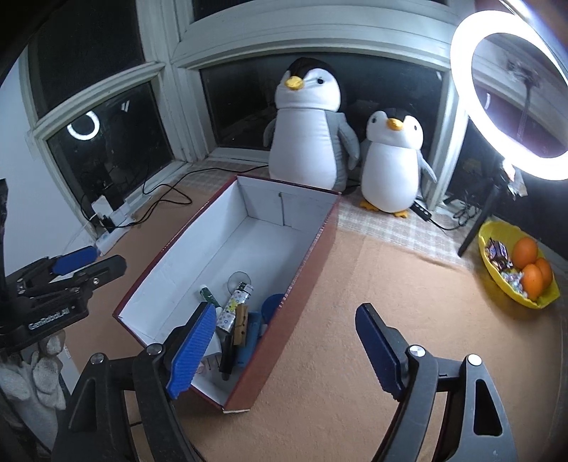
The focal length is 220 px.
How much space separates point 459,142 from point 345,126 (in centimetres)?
24.0

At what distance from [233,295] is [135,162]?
1.798ft

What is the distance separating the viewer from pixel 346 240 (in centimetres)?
38.3

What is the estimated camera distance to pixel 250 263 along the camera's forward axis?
1.203 ft

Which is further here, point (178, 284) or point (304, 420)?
point (178, 284)

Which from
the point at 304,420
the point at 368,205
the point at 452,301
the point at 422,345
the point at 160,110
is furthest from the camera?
the point at 160,110

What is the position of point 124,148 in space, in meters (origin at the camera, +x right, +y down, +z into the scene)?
(-0.471, -0.287, 0.468)

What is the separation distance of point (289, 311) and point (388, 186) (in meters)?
0.295

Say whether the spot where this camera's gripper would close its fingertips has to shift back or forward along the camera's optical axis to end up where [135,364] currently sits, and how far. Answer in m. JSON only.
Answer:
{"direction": "back", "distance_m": 0.071}

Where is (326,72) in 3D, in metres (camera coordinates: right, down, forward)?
(0.075, -0.317, 0.302)

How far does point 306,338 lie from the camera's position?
10.94 inches

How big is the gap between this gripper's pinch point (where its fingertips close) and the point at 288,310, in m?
0.108

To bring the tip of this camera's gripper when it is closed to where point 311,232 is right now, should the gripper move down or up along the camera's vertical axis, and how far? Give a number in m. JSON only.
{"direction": "up", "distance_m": 0.061}

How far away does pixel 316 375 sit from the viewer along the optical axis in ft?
0.794

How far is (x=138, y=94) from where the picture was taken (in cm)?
42.0

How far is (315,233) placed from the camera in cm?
39.6

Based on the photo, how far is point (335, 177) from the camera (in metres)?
0.420

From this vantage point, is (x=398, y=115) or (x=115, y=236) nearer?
(x=398, y=115)

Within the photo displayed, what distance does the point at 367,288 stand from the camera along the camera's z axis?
1.039ft

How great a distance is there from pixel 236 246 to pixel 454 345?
0.409m

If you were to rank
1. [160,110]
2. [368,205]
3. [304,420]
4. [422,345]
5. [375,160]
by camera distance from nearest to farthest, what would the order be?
[304,420], [422,345], [375,160], [368,205], [160,110]

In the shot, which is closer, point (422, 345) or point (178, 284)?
point (422, 345)

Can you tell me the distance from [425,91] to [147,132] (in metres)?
0.745

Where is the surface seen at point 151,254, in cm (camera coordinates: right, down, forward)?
(-28.3, 1.6, 40.4)

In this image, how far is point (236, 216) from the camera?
1.343ft

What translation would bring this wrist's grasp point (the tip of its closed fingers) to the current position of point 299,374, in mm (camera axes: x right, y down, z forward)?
(17, 126, 116)

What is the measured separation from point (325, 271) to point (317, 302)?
0.055 metres
